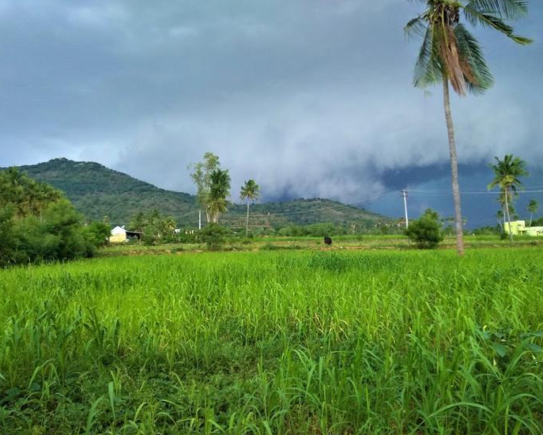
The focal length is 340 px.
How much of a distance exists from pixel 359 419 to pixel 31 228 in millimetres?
16722

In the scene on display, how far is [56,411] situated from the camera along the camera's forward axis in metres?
2.28

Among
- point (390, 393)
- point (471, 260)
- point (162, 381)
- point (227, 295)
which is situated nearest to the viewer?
point (390, 393)

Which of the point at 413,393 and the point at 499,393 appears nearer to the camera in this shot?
the point at 499,393

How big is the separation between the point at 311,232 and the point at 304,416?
153 feet

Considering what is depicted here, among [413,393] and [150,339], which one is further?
[150,339]

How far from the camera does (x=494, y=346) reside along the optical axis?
219 cm

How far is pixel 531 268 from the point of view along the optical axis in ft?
23.6

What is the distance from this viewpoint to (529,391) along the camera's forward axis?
2.23 meters

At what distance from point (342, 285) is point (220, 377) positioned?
2.89 metres

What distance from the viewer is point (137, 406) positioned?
244 centimetres

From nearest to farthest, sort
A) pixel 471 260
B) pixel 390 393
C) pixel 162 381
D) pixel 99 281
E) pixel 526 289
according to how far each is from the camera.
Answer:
pixel 390 393
pixel 162 381
pixel 526 289
pixel 99 281
pixel 471 260

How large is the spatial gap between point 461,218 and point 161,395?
14212mm

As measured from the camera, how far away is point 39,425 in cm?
224

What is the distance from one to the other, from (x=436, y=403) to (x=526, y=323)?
2017mm

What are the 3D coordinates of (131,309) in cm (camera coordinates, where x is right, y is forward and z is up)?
(-172, 417, -113)

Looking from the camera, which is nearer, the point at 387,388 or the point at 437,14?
the point at 387,388

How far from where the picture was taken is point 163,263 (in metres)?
10.9

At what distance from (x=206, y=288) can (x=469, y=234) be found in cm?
4929

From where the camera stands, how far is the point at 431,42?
1380 cm

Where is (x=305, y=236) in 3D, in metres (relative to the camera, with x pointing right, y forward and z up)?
(4.73, 47.02, -2.62)

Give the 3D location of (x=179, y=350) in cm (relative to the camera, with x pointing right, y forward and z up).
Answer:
(-93, 341, -135)

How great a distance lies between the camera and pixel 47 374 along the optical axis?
2.89 metres
